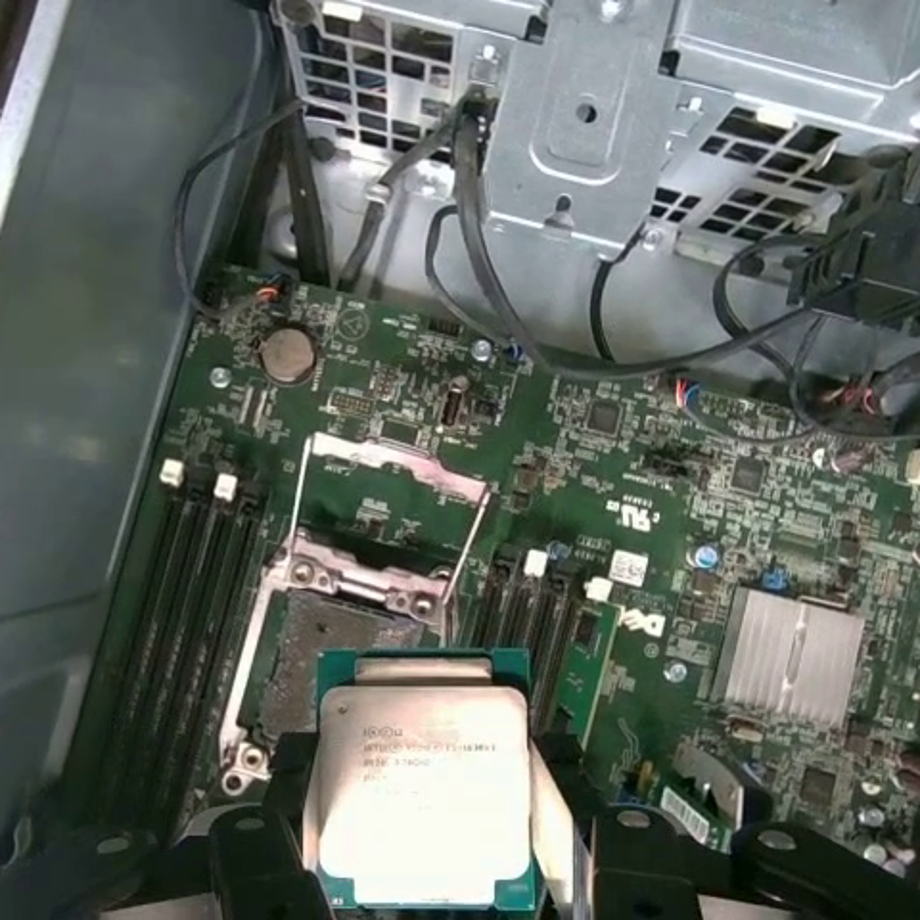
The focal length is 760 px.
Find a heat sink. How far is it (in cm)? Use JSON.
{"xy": [800, 662], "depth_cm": 27.3}
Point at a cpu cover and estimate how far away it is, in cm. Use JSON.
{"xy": [368, 579], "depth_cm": 27.9}
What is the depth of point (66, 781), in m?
0.285
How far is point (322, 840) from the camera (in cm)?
15.2
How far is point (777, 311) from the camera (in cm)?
30.7
